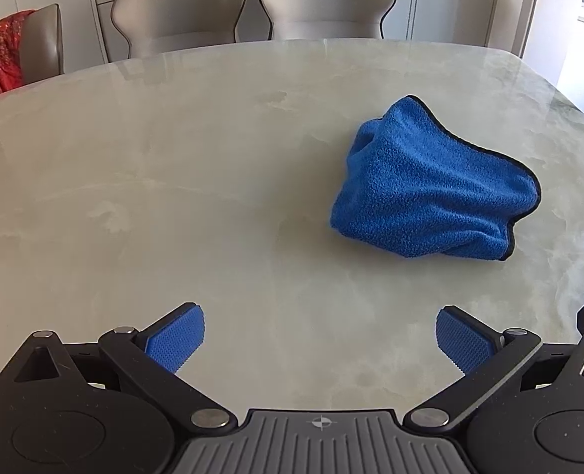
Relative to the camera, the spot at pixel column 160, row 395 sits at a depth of 7.0 cm.
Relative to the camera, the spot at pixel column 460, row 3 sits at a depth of 121.8 cm.
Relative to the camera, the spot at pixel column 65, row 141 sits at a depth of 46.5 cm.
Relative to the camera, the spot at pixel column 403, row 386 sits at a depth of 23.8 cm.
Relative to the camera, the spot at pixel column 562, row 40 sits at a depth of 106.6 cm.
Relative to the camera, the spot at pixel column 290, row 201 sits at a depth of 36.4 cm.
